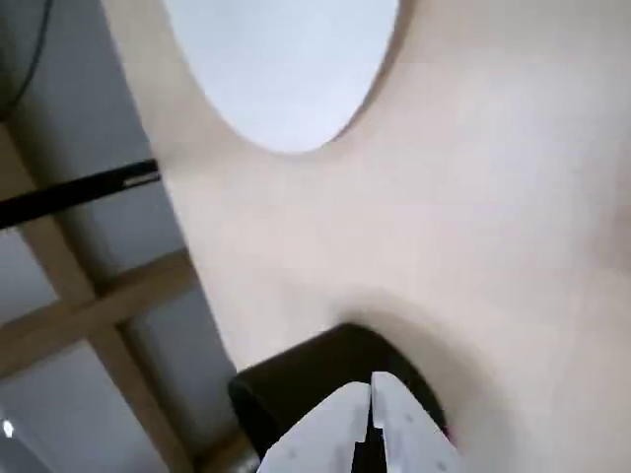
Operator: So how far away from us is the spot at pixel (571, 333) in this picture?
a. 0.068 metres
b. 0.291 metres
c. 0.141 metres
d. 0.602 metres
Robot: c
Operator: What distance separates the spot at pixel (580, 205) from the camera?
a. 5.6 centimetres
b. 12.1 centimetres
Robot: b
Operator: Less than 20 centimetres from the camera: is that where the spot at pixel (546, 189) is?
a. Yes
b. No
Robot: a
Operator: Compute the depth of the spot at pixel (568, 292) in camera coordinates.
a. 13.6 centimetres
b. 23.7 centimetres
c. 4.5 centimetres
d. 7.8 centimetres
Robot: a
